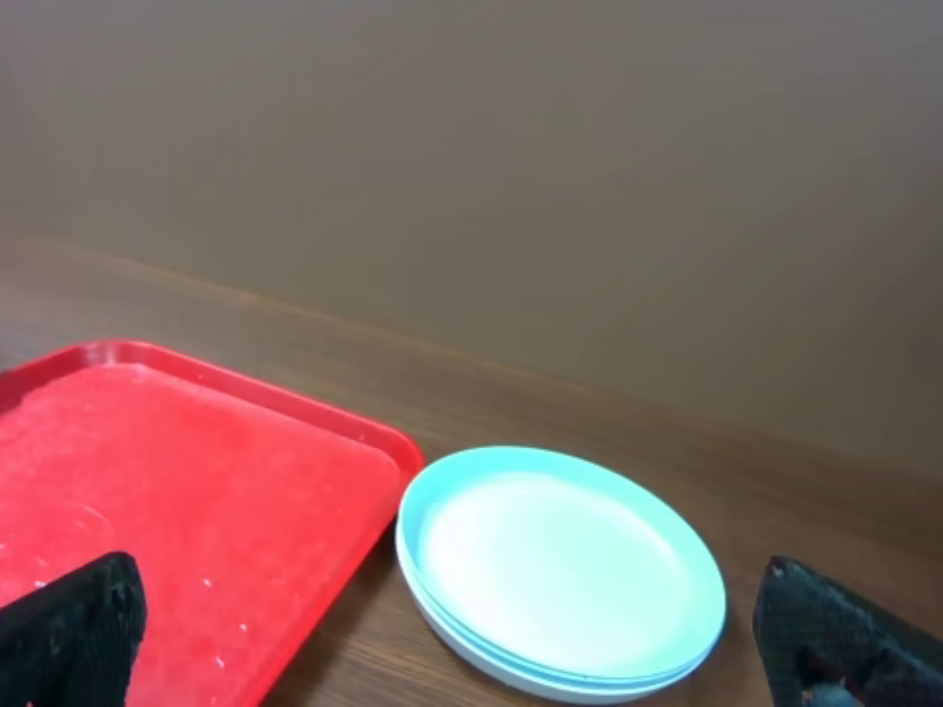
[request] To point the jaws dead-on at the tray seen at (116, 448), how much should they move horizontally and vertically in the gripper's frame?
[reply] left: 210 mm; down: 149 mm
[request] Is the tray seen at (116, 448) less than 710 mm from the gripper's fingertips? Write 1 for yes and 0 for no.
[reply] 1
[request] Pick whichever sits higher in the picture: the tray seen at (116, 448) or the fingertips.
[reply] the tray seen at (116, 448)
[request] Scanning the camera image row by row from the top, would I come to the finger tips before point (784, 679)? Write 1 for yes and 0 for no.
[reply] 1
